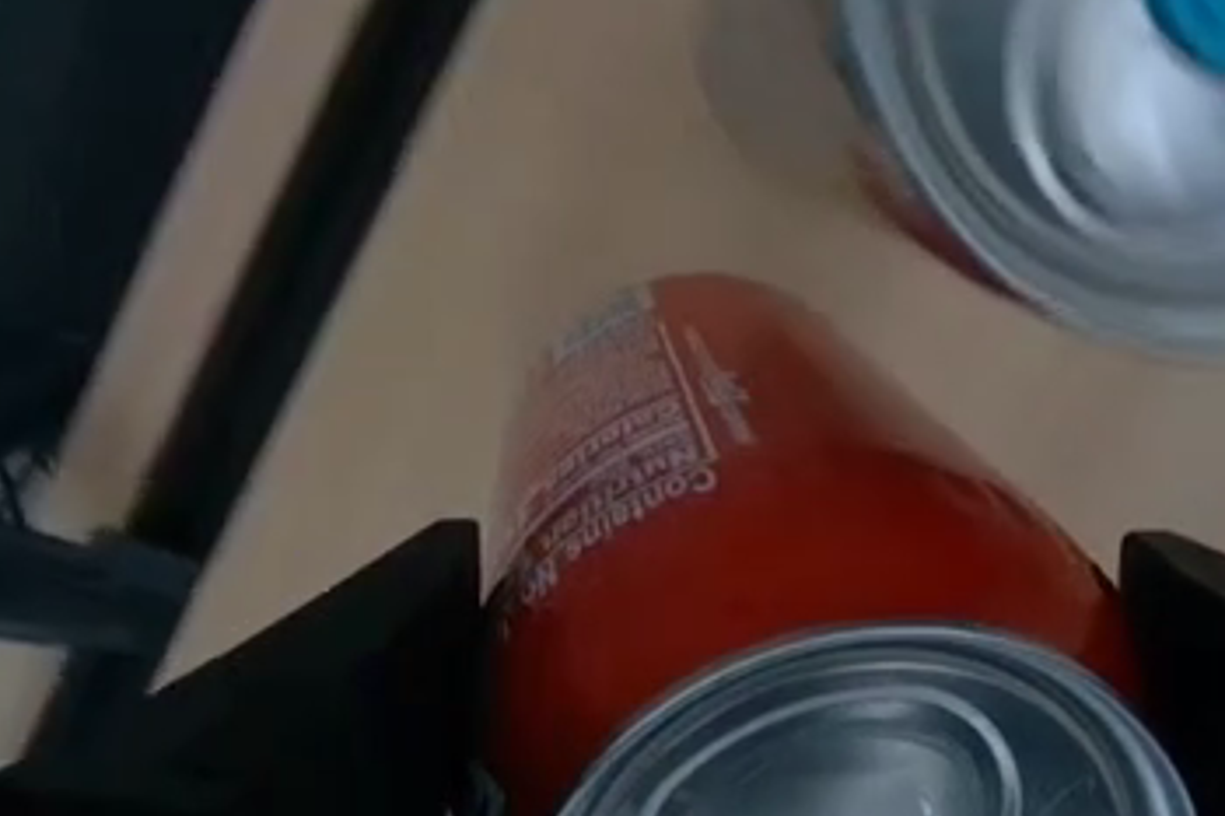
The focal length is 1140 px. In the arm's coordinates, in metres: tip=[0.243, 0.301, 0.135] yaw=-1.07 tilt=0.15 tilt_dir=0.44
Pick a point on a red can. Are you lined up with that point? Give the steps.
Red can: pixel (775, 576)
Spot straight below the gripper: (832, 589)
Offset right in the image: about -0.007 m
Offset up in the image: about 0.012 m
Image right, in the arm's axes = (cos(yaw), sin(yaw)) = (cos(-1.07), sin(-1.07)) = (0.480, -0.877)
Image up, in the arm's axes = (-sin(yaw), cos(yaw)) = (0.877, 0.480)
Move = offset right * image right + offset up * image up = -0.007 * (0.480, -0.877) + 0.012 * (0.877, 0.480) = (0.007, 0.012) m
Goal = tip + move = (0.243, 0.301) + (0.007, 0.012) = (0.250, 0.313) m
Distance to move = sqrt(0.007^2 + 0.012^2) = 0.014 m
Lined up (within 0.02 m)? 0.014 < 0.02, so yes
